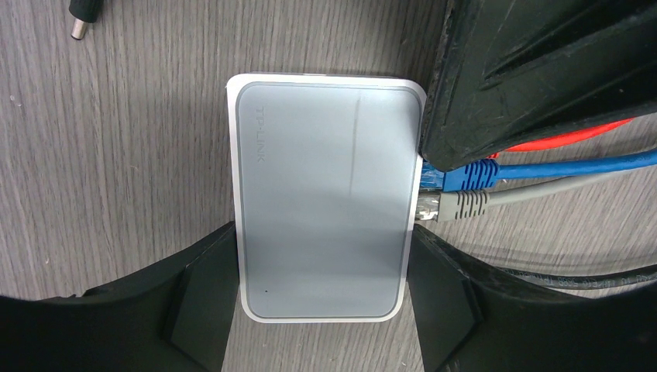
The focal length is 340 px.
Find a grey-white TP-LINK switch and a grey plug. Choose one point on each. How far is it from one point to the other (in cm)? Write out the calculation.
Grey-white TP-LINK switch: at (322, 202), depth ≈ 12.5 cm
Grey plug: at (459, 205), depth ≈ 13.6 cm
Gap across the image ≈ 5.6 cm
Depth gap = 13.6 − 12.5 = 1.1 cm
Total distance = √(gap across the image² + depth gap²) = √(5.6² + 1.1²) = 5.7 cm
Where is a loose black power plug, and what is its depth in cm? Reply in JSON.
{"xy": [81, 19], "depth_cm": 11.4}
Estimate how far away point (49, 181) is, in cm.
14.1
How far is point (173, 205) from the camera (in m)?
0.148
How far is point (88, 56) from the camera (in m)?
0.124
